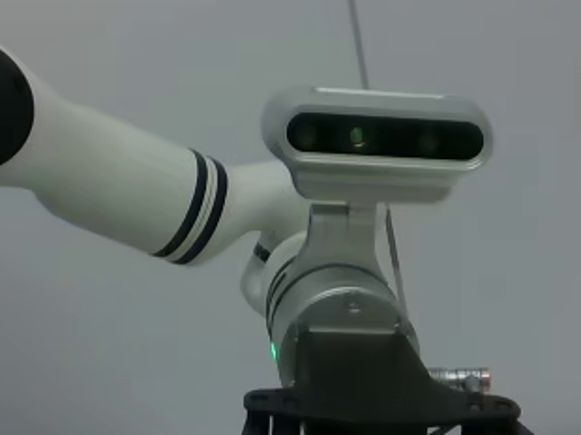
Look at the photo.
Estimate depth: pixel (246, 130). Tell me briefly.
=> Roughly 83.4 centimeters.
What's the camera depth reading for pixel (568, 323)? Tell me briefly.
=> 87.2 centimeters.
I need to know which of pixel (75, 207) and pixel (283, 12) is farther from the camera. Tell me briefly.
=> Probably pixel (283, 12).
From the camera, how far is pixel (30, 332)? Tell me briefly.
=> 83.2 centimeters or so.
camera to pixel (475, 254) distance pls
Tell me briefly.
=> I'd say 86.1 centimeters.
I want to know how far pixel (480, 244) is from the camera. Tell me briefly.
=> Estimated at 86.0 centimeters.
